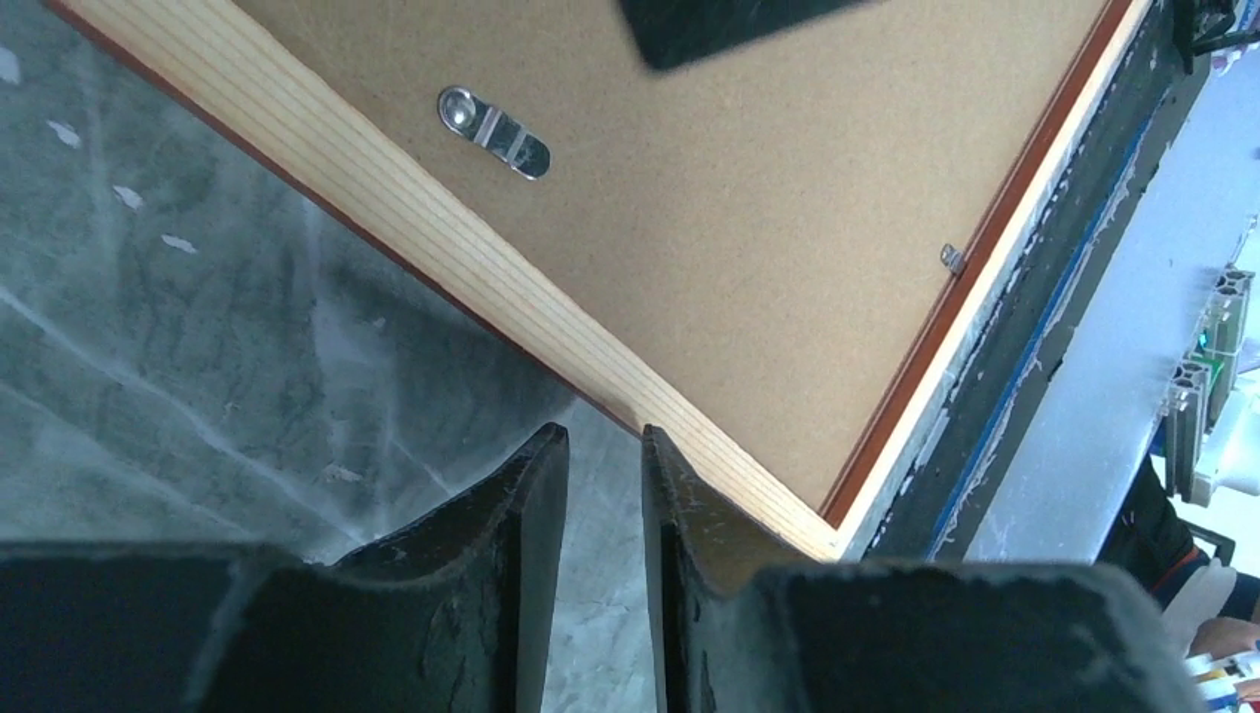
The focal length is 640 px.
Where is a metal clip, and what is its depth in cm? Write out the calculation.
Location: (474, 119)
Opposite edges: (440, 97), (549, 166)
Span in pixels = sqrt((549 - 440)**2 + (166 - 97)**2) = 129 px
Real span ~ 2.4 cm
Depth = focal length * real span / span in pixels = 640 * 2.4 / 129 = 11.9 cm
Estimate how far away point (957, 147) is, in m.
0.232
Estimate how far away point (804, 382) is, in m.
0.211
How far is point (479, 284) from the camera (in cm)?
11.9
